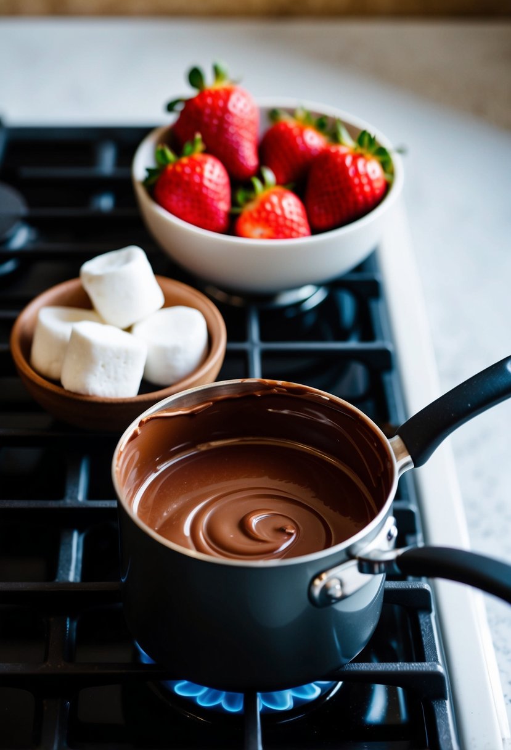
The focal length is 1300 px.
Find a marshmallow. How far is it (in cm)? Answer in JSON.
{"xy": [103, 361], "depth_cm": 68.4}
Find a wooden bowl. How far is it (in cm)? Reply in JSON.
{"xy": [102, 405], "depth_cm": 68.6}
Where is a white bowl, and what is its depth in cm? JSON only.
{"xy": [267, 254], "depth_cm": 77.2}
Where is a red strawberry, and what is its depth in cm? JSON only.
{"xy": [221, 121], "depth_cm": 81.9}
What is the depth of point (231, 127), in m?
0.820
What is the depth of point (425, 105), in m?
1.079
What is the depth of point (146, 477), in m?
0.632
